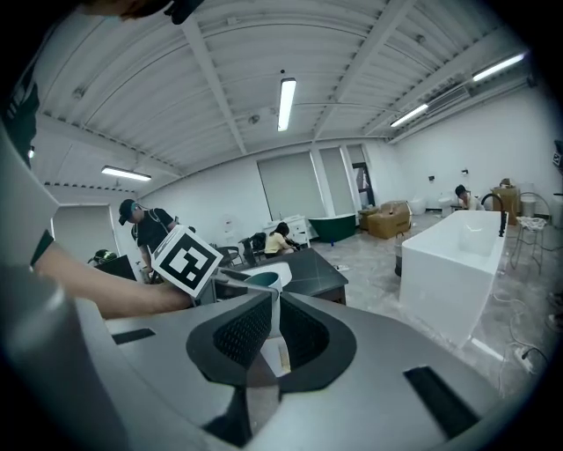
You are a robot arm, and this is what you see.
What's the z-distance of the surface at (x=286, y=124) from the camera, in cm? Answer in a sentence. The surface at (x=286, y=124) appears at a camera distance of 212.8 cm.
